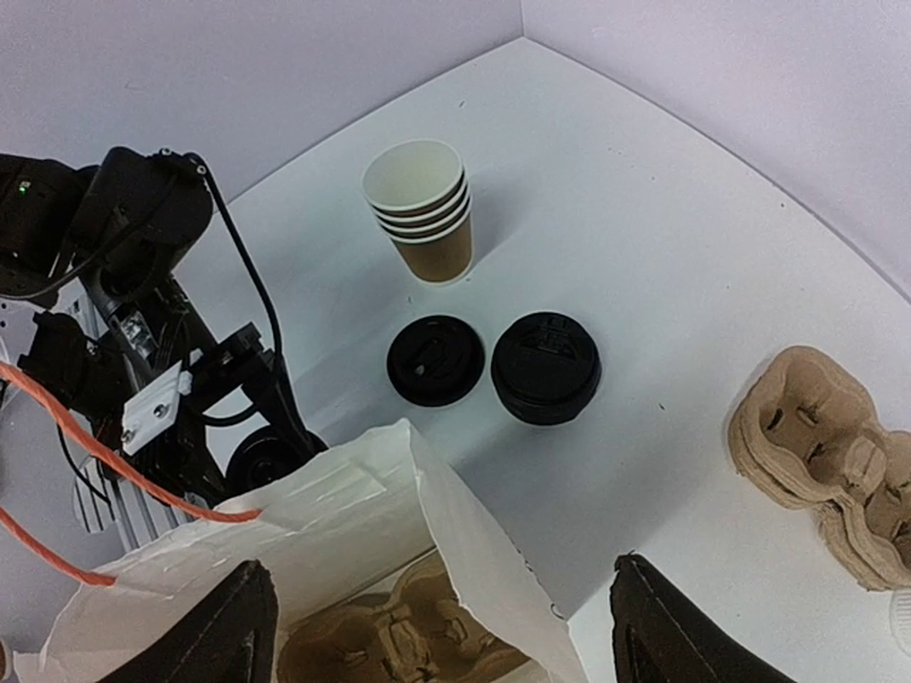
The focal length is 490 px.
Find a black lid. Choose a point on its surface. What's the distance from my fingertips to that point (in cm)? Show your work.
Where the fingertips would meet: at (442, 591), depth ≈ 9.3 cm
Black lid: at (545, 369), depth ≈ 38.5 cm
Forward = object depth - fingertip depth = 38.5 - 9.3 = 29.2 cm
Right of the fingertips ≈ 8.1 cm
Down from the fingertips ≈ -3.1 cm
Total distance = √(forward² + right² + down²) = √(29.2² + 8.1² + (-3.1)²) = 30.5 cm
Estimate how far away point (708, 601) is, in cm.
31.0
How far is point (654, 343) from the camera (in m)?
0.420
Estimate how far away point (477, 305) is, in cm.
47.2
